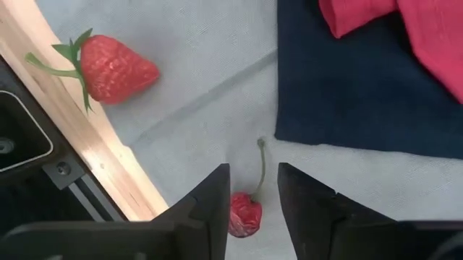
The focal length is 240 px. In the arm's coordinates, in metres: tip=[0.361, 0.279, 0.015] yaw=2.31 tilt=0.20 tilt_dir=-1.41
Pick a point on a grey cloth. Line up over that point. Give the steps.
Grey cloth: at (202, 108)
Spot straight below the gripper: (257, 157)
Gap right in the picture ≈ -0.030 m
Gap up in the picture ≈ 0.026 m
Picture right, in the arm's axes = (cos(yaw), sin(yaw)) = (cos(2.31), sin(2.31)) = (-0.674, 0.739)
Picture up, in the arm's axes = (-sin(yaw), cos(yaw)) = (-0.739, -0.674)
Move = gap right × picture right + gap up × picture up = -0.030 × (-0.674, 0.739) + 0.026 × (-0.739, -0.674) = (0.001, -0.040) m
New position = tip + move = (0.361, 0.279) + (0.001, -0.040) = (0.362, 0.239) m
Distance to move = √(0.001² + (-0.040)²) = 0.040 m
Lined up before moving (within 0.02 m)? 0.040 ≥ 0.02, so no
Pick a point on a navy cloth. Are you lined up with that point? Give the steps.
Navy cloth: at (355, 94)
Spot straight below the gripper: (257, 157)
Gap right in the picture ≈ 0.044 m
Gap up in the picture ≈ 0.035 m
Picture right, in the arm's axes = (cos(yaw), sin(yaw)) = (cos(2.31), sin(2.31)) = (-0.674, 0.739)
Picture up, in the arm's axes = (-sin(yaw), cos(yaw)) = (-0.739, -0.674)
Move = gap right × picture right + gap up × picture up = 0.044 × (-0.674, 0.739) + 0.035 × (-0.739, -0.674) = (-0.056, 0.009) m
New position = tip + move = (0.361, 0.279) + (-0.056, 0.009) = (0.305, 0.288) m
Distance to move = √((-0.056)² + 0.009²) = 0.057 m
Lined up (within 0.02 m)? 0.057 ≥ 0.02, so no
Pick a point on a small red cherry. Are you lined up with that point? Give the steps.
Small red cherry: at (244, 214)
Spot straight below the gripper: (257, 157)
Gap right in the picture ≈ -0.005 m
Gap up in the picture ≈ -0.020 m
Picture right, in the arm's axes = (cos(yaw), sin(yaw)) = (cos(2.31), sin(2.31)) = (-0.674, 0.739)
Picture up, in the arm's axes = (-sin(yaw), cos(yaw)) = (-0.739, -0.674)
Move = gap right × picture right + gap up × picture up = -0.005 × (-0.674, 0.739) + (-0.020) × (-0.739, -0.674) = (0.018, 0.010) m
New position = tip + move = (0.361, 0.279) + (0.018, 0.010) = (0.379, 0.289) m
Distance to move = √(0.018² + 0.010²) = 0.021 m
Lined up (within 0.02 m)? 0.021 ≥ 0.02, so no
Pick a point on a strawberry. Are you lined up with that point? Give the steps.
Strawberry: at (108, 68)
Spot straight below the gripper: (257, 157)
Gap right in the picture ≈ -0.067 m
Gap up in the picture ≈ 0.047 m
Picture right, in the arm's axes = (cos(yaw), sin(yaw)) = (cos(2.31), sin(2.31)) = (-0.674, 0.739)
Picture up, in the arm's axes = (-sin(yaw), cos(yaw)) = (-0.739, -0.674)
Move = gap right × picture right + gap up × picture up = -0.067 × (-0.674, 0.739) + 0.047 × (-0.739, -0.674) = (0.010, -0.081) m
New position = tip + move = (0.361, 0.279) + (0.010, -0.081) = (0.371, 0.198) m
Distance to move = √(0.010² + (-0.081)²) = 0.082 m
Lined up (within 0.02 m)? 0.082 ≥ 0.02, so no
